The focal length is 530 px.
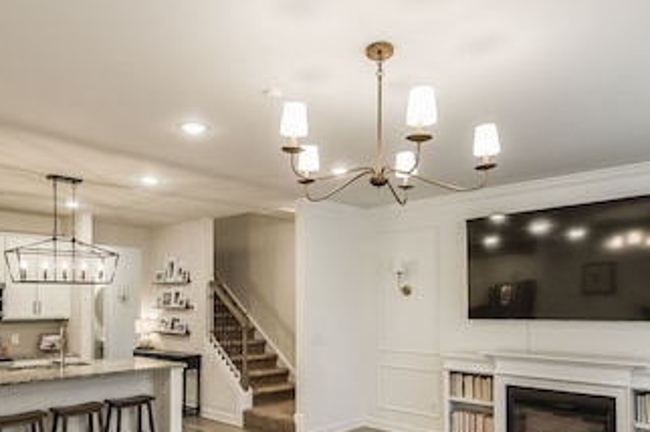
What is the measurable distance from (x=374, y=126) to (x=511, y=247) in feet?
7.89

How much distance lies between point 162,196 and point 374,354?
312cm

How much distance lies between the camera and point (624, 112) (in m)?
3.55

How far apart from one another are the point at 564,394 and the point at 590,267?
3.81 ft

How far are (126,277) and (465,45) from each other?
20.2 feet

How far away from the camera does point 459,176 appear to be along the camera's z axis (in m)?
5.14

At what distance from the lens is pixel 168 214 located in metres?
7.10

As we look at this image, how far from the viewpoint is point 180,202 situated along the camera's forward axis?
248 inches

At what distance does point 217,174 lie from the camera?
4.96 meters

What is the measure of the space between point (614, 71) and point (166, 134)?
278 centimetres

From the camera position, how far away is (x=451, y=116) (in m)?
3.54

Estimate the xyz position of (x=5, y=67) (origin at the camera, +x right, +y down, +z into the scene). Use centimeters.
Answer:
(-164, -73, 282)

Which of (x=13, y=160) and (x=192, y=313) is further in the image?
(x=192, y=313)

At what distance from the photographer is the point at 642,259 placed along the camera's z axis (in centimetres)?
456

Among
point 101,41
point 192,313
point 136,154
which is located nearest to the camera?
point 101,41

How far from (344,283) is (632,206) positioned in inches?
120

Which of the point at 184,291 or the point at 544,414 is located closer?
the point at 544,414

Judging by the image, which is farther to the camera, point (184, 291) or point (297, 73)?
point (184, 291)

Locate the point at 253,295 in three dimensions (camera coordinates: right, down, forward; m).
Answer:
(-1.15, 1.31, 8.34)

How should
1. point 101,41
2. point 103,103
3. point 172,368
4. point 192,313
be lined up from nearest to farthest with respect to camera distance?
point 101,41 → point 103,103 → point 172,368 → point 192,313

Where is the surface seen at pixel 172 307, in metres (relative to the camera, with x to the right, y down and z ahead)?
(-2.21, 1.36, 7.50)

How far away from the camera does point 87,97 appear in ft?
10.5

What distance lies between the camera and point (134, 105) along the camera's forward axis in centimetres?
334
